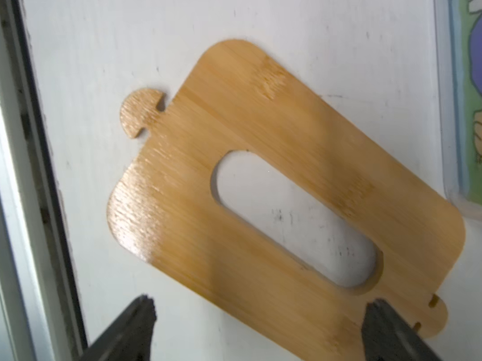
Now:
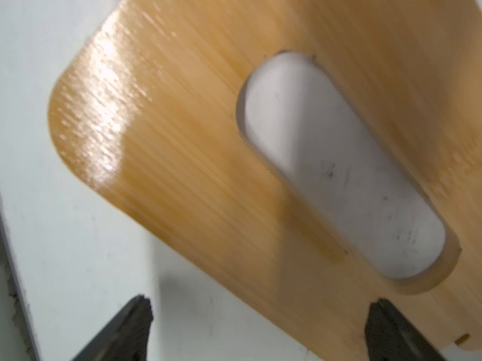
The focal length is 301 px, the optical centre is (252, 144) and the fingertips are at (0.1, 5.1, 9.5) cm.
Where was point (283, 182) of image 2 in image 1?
[250, 228]
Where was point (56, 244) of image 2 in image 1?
[111, 301]
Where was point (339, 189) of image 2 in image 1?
[288, 226]
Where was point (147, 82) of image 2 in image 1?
[159, 183]
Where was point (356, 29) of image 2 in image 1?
[267, 131]
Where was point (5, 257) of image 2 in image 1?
[76, 321]
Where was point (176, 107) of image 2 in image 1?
[177, 194]
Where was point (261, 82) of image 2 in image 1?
[223, 169]
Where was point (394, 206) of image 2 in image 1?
[329, 231]
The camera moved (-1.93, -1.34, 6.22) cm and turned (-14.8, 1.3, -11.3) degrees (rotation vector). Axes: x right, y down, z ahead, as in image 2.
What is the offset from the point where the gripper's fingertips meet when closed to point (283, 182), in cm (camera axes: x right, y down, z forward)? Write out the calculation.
Same point in image 1: (250, 228)
Lens distortion: small
With the camera's turn undone = (250, 228) rotated by (14.8, -1.3, 11.3) degrees = (235, 146)
Shift in x = 235 − 283 = -48 px
Pixels from centre = 235 − 252 = -17 px
Depth = (focal length × move right − pixels from centre × move ahead) / shift = (301 × (-1.93) − (-17) × 6.22) / (-48) = (-580.93 − (-105.74)) / (-48) = -475.19 / (-48) = 9.9 cm
Right of the camera = (x − centre x) × depth / focal length = (283 − 252) × 9.9 / 301 = 1.0 cm
Down from the camera = (y − centre y) × depth / focal length = (182 − 144) × 9.9 / 301 = 1.2 cm
Offset = (right, down, depth) − fingertips = (1.0, 1.2, 9.9) − (0.1, 5.1, 9.5) = (0.9, -3.9, 0.4) cm
Is that point where the fingertips would close? no
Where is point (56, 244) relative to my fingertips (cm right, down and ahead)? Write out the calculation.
Same point in image 1: (111, 301)
Lens distortion: small, but non-square pixels can throw off triangulation
Depth by eye ≈ 10.1 cm
Right of the camera ≈ -6.6 cm
Down from the camera ≈ 3.1 cm
Offset = (right, down, depth) − fingertips = (-6.6, 3.1, 10.1) − (0.1, 5.1, 9.5) = (-6.7, -2.0, 0.6) cm
Is that point where the fingertips would close? no
